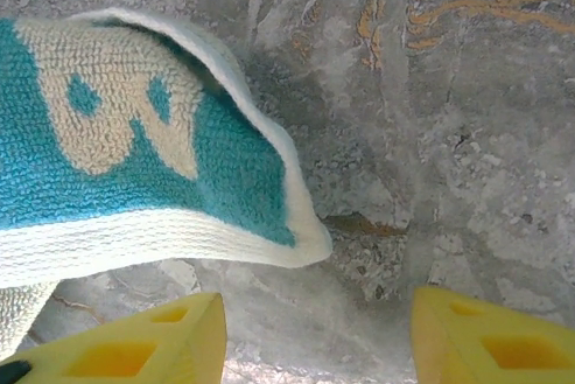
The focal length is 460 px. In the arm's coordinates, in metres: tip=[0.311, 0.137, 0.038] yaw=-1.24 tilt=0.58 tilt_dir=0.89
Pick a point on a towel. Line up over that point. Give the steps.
Towel: at (107, 141)
Spot straight below the gripper: (346, 282)
Offset right in the picture ≈ -0.042 m
Offset up in the picture ≈ 0.035 m
Picture right, in the arm's axes = (cos(yaw), sin(yaw)) = (cos(-1.24), sin(-1.24)) = (0.325, -0.946)
Picture up, in the arm's axes = (-sin(yaw), cos(yaw)) = (0.946, 0.325)
Move = offset right × picture right + offset up × picture up = -0.042 × (0.325, -0.946) + 0.035 × (0.946, 0.325) = (0.019, 0.051) m
Target = tip + move = (0.311, 0.137) + (0.019, 0.051) = (0.330, 0.188) m
Length of the move = √(0.019² + 0.051²) = 0.054 m
Lined up before the move (within 0.02 m)? 0.054 ≥ 0.02, so no
